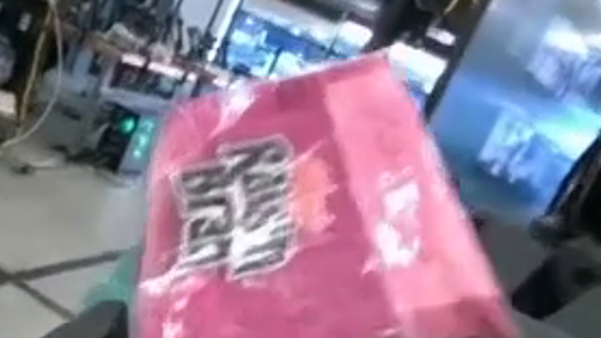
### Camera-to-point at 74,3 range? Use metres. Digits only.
4.29

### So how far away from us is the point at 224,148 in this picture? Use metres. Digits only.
0.11

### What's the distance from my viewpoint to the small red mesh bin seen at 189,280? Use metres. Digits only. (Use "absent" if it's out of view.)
absent

